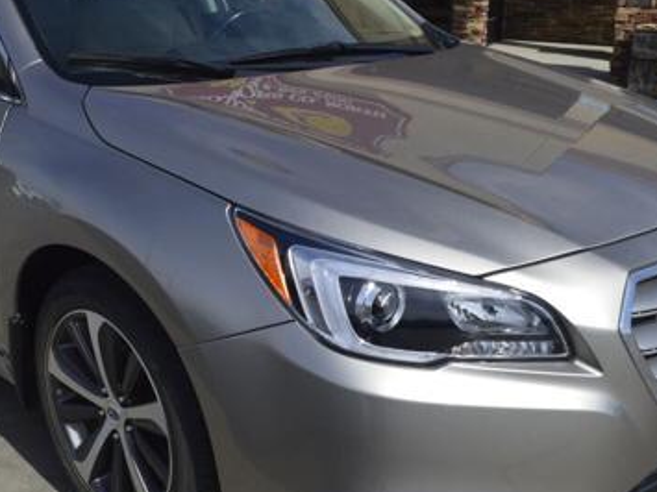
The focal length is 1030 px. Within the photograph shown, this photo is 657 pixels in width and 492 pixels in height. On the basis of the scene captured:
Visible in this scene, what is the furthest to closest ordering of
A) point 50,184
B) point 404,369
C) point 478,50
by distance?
point 478,50 → point 50,184 → point 404,369

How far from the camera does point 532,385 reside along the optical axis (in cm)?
209

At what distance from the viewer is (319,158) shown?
7.89 ft

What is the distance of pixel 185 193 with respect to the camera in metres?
2.35

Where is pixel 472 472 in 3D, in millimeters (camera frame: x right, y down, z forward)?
(290, 457, 2097)

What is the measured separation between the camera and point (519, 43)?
14135mm

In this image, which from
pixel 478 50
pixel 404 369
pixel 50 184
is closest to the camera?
pixel 404 369

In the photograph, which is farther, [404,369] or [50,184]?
[50,184]

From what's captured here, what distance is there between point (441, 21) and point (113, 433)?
12128 millimetres

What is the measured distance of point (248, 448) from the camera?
7.20ft

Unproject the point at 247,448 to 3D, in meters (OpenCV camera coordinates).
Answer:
(-0.17, 0.43, 2.20)

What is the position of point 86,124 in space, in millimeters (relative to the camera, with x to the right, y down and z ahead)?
(-629, -315, 2645)

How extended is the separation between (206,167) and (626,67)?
9.09m

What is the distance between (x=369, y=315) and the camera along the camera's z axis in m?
2.10

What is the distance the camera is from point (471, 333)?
83.4 inches

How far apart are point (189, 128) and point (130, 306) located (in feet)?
1.52

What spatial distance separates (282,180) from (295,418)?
0.54 metres

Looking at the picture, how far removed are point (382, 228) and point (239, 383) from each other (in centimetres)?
44

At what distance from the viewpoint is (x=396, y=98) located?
292 cm

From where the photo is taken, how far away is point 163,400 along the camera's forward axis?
2.38 metres

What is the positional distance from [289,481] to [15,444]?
4.86ft

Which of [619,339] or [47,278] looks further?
[47,278]

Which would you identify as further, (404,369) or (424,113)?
(424,113)
